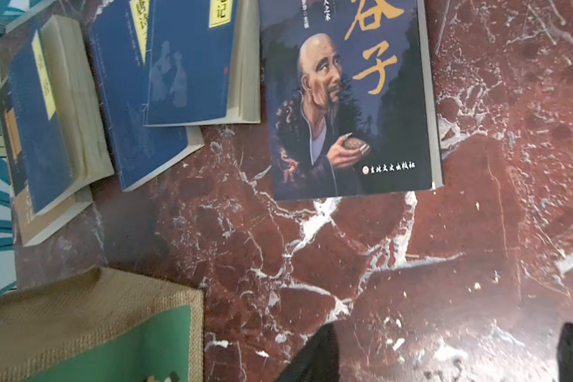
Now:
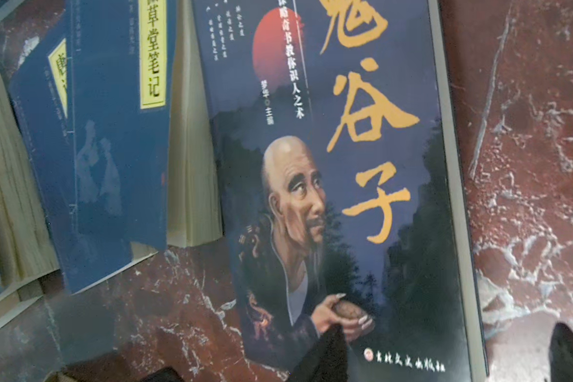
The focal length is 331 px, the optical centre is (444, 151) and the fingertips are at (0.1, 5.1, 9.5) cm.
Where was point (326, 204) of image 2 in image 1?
[342, 75]
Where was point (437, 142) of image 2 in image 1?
[414, 23]
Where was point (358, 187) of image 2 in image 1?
[364, 60]
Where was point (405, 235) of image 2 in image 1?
[393, 85]
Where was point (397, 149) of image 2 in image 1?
[390, 32]
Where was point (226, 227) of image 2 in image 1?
[266, 108]
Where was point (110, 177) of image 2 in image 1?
[178, 79]
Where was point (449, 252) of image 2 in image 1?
[419, 90]
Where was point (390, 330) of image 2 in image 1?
[381, 149]
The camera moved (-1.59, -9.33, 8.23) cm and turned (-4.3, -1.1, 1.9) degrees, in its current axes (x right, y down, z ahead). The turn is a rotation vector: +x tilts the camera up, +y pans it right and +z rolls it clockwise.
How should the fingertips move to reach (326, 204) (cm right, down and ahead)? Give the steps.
Match in image 1: (342, 75)
Lens distortion: small, but non-square pixels can throw off triangulation
Depth ~ 16.4 cm
Right of the camera ~ -5.9 cm
Down from the camera ~ 2.4 cm
From the fingertips = (right, down, depth) - fingertips = (-5.9, 2.4, 16.4) - (0.1, 5.1, 9.5) = (-6.0, -2.7, 6.9) cm
Between the fingers? no
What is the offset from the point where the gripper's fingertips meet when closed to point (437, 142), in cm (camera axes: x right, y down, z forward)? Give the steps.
Match in image 1: (414, 23)
Lens distortion: small, but non-square pixels can throw off triangulation
Depth ~ 13.6 cm
Right of the camera = (x - centre x) * depth / focal length = (437 - 444) * 13.6 / 331 = -0.3 cm
Down from the camera = (y - centre y) * depth / focal length = (142 - 151) * 13.6 / 331 = -0.4 cm
From the fingertips = (right, down, depth) - fingertips = (-0.3, -0.4, 13.6) - (0.1, 5.1, 9.5) = (-0.4, -5.5, 4.1) cm
Between the fingers? no
